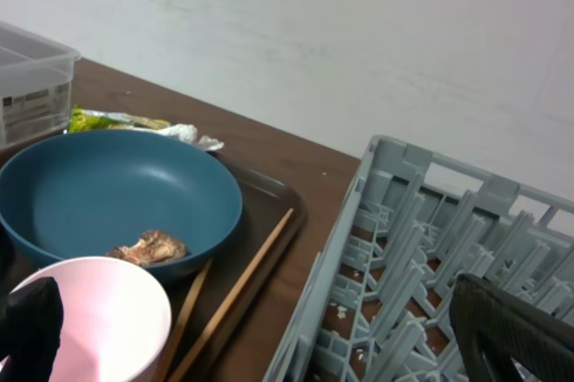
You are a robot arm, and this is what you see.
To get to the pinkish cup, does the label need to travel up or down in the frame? down
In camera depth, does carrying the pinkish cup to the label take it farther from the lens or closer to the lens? farther
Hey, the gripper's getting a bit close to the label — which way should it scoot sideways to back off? right
